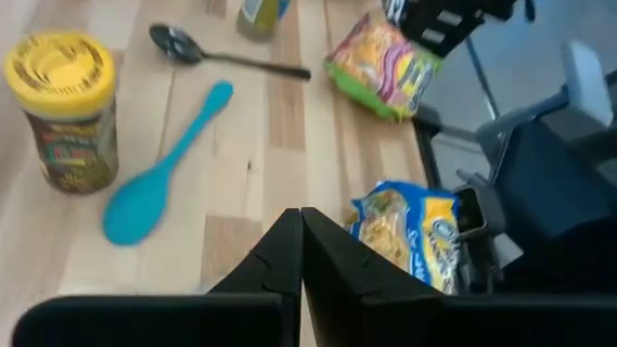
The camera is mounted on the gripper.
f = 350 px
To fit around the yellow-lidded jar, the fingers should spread 43 mm.
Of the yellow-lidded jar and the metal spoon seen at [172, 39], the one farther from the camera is the metal spoon.
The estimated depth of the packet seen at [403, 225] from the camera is 273 mm.
